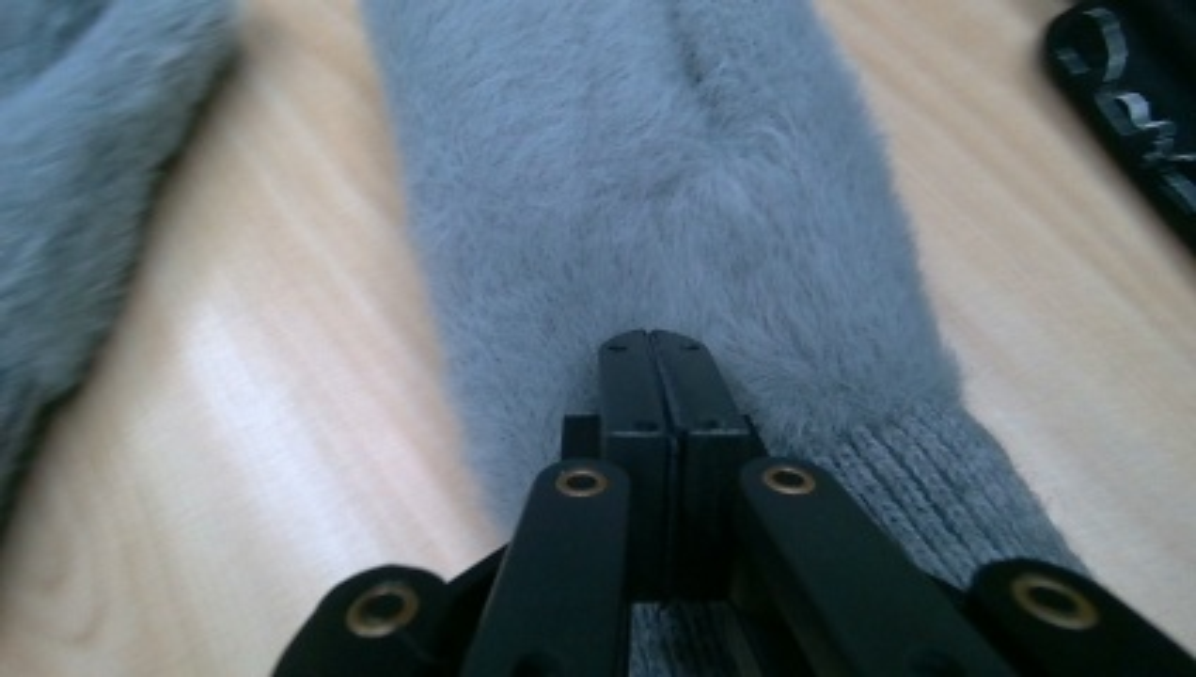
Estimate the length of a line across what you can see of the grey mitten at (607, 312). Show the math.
True span ≈ 9.9 cm
Edges: (446, 354), (905, 237)
Span in pixels = √((905 − 446)² + (354 − 237)²) = 474 px
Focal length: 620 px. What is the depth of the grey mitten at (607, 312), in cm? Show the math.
Distance from the camera = focal length × true span ÷ span in pixels = 620 × 9.9 ÷ 474 = 12.9 cm
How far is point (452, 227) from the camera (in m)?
0.137
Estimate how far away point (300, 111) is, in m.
0.162
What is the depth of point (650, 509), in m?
0.078
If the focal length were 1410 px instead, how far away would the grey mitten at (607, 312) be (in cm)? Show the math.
Distance from the camera = focal length × true span ÷ span in pixels = 1410 × 9.9 ÷ 474 = 29.4 cm
